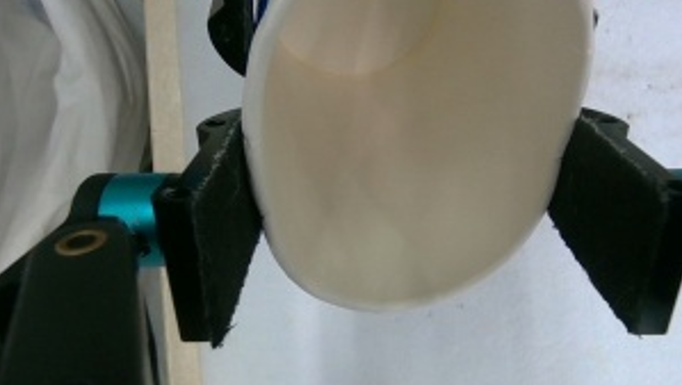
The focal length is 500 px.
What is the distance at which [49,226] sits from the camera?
262 millimetres

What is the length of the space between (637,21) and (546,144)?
0.611ft

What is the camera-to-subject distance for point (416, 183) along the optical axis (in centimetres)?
11.8

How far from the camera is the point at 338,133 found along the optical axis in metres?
0.126

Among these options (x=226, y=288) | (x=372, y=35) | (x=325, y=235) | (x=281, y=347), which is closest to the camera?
(x=226, y=288)

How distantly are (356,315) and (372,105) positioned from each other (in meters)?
0.108

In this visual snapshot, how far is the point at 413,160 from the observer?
0.122 m

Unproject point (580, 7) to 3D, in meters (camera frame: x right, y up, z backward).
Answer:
(0.042, 0.032, -0.083)

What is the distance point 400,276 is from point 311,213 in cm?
2.3

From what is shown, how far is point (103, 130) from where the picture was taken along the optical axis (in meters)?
0.265

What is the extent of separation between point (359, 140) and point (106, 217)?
2.62 inches

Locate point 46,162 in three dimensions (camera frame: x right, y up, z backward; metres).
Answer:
(-0.150, 0.016, -0.261)

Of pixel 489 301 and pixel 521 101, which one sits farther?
pixel 489 301

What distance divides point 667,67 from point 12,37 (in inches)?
12.67

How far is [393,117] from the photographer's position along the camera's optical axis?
0.131 metres

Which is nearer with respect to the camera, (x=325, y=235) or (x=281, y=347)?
(x=325, y=235)

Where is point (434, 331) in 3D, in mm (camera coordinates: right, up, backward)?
(40, -59, -213)

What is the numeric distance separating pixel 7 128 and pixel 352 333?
0.189m

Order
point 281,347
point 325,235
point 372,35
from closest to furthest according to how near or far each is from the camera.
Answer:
1. point 325,235
2. point 372,35
3. point 281,347

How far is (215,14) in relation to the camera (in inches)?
4.06

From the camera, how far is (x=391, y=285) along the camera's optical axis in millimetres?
104

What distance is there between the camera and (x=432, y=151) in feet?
0.396

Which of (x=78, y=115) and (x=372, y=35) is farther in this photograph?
(x=78, y=115)
